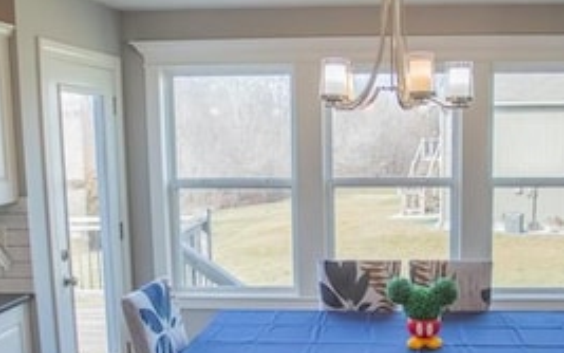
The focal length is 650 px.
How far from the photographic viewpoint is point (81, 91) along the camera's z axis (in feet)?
12.2

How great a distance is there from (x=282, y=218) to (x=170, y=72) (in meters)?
1.15

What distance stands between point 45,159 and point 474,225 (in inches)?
96.2

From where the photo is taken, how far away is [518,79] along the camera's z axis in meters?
3.90

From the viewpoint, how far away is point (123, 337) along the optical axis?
4.24m

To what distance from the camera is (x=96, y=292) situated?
3.89 meters

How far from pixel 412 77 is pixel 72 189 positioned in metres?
2.03

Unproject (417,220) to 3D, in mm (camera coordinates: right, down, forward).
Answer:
(869, 286, 4044)

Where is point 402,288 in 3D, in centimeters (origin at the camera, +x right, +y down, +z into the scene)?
(50, 46, 259)

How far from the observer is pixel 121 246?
4.17 m

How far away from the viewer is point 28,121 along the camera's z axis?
3.20 meters

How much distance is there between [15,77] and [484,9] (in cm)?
255

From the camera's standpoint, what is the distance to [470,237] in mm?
3941

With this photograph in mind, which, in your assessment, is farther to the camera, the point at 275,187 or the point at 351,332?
the point at 275,187

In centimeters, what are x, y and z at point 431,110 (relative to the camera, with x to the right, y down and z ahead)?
(94, -40, 397)

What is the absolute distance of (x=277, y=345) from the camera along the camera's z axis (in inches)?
104

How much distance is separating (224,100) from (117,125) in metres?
0.67

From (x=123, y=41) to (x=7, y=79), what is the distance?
114 centimetres

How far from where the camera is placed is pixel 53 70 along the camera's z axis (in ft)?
11.2

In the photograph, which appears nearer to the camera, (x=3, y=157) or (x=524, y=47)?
(x=3, y=157)

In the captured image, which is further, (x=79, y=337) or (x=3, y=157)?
(x=79, y=337)
